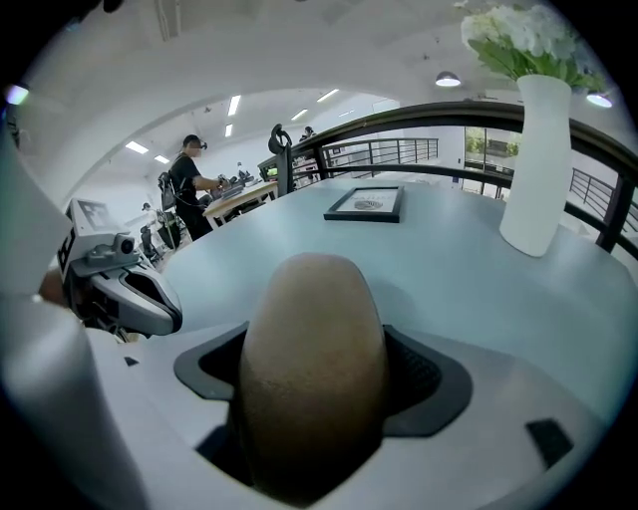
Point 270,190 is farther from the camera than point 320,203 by 41.6 inches.
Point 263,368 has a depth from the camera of 2.0 inches.
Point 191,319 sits 6.5 inches from the camera.
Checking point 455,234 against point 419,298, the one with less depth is point 419,298.
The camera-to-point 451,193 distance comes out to 12.0 inches.
